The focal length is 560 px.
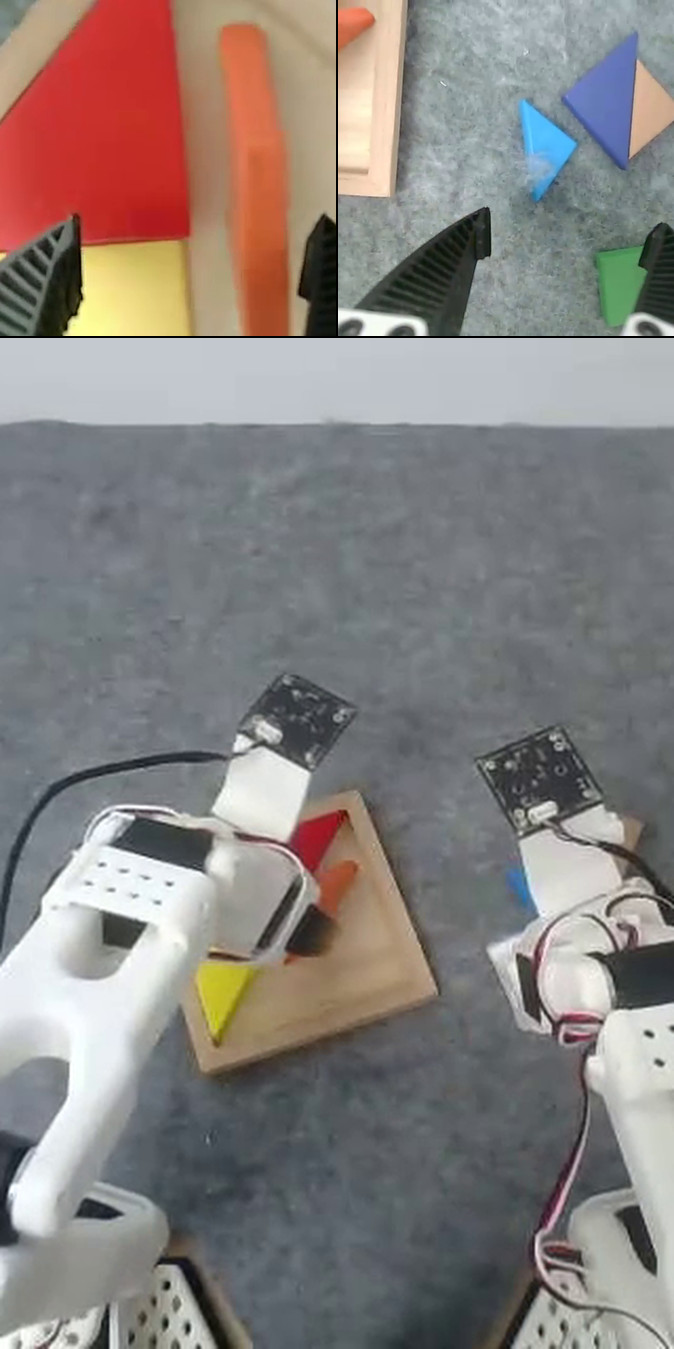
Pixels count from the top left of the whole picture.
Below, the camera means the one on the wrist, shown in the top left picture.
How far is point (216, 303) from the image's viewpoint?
0.14m

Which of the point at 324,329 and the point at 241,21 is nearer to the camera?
the point at 324,329

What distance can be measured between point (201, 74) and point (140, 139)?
0.02 metres

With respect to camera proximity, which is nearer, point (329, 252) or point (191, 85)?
point (329, 252)

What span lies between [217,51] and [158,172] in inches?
1.19

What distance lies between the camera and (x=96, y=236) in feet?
0.42

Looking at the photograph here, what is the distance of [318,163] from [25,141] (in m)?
0.07

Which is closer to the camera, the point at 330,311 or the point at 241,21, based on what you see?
the point at 330,311

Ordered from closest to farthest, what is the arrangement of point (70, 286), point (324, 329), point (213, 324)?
1. point (324, 329)
2. point (70, 286)
3. point (213, 324)

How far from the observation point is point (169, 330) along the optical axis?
0.13 m

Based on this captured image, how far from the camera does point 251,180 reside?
0.10m

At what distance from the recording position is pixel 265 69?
0.386 feet

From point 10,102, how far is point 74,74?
0.052 feet

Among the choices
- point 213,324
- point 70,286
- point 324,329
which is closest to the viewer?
point 324,329

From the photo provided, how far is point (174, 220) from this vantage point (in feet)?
0.42

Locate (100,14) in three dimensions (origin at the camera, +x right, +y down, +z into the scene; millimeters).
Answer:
(-14, -33, 119)

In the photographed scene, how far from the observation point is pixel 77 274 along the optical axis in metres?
0.12

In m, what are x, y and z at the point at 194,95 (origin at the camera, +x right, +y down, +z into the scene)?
(0.006, -0.017, 0.129)

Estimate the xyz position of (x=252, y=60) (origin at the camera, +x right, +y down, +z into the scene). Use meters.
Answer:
(0.018, -0.023, 0.119)

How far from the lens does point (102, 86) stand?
121 mm

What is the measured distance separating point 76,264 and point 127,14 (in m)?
0.05

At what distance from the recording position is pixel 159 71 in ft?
0.40

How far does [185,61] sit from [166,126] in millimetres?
16
